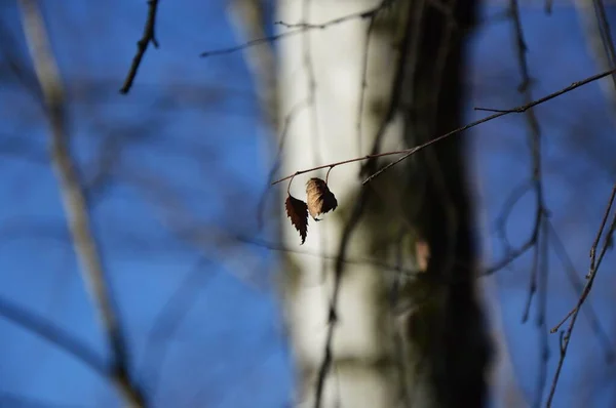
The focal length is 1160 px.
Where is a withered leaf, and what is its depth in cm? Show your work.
Location: (298, 215)
Opposite edges: (290, 194), (305, 240)
Apparent size = sqrt((305 - 290)**2 + (240 - 194)**2) = 48 px
Physical size ~ 3.5 cm
Depth = focal length * physical size / apparent size = 1160 * 3.5 / 48 = 84.6 cm
